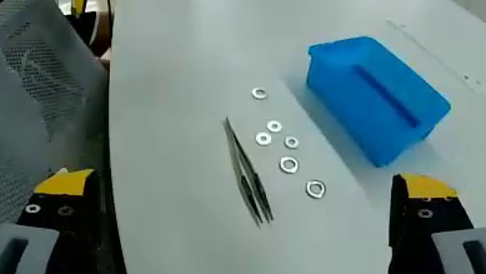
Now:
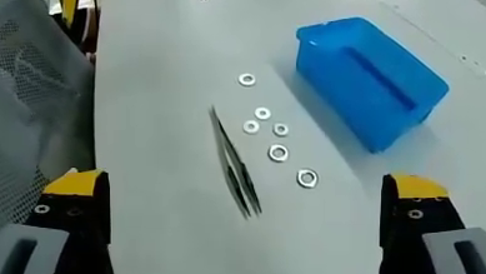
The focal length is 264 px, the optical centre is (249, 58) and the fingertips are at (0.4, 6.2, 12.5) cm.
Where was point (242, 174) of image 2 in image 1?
[254, 184]
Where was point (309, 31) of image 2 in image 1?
[319, 49]
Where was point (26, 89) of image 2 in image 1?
[35, 90]
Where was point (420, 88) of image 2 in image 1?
[423, 106]
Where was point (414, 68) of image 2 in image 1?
[418, 86]
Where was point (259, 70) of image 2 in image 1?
[271, 85]
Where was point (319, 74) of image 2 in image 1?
[328, 90]
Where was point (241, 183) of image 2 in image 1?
[254, 192]
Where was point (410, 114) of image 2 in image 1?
[413, 131]
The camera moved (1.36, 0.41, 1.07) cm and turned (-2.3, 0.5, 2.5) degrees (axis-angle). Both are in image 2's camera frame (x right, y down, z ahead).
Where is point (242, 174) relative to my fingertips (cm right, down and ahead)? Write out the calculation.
Match in image 1: (254, 184)
Lens distortion: too large to triangulate
Estimated depth ~ 21.4 cm
Right of the camera ~ -0.6 cm
Down from the camera ~ 10.1 cm
Offset = (right, down, depth) - fingertips = (-0.6, 10.1, 21.4) - (0.4, 6.2, 12.5) = (-1.0, 3.9, 8.9) cm
Between the fingers? no
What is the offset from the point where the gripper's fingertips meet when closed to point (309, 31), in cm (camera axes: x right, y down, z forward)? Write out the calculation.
Match in image 1: (319, 49)
Lens distortion: small
Corrected for the turn = (319, 49) rotated by (2.3, -0.5, -2.5) degrees = (316, 35)
Disparity in x = 316 - 309 = 7 px, too small to triangulate
Estimated depth ~ 31.9 cm
Right of the camera ~ 7.4 cm
Down from the camera ~ -3.2 cm
Offset = (right, down, depth) - fingertips = (7.4, -3.2, 31.9) - (0.4, 6.2, 12.5) = (7.0, -9.4, 19.4) cm
Between the fingers? no
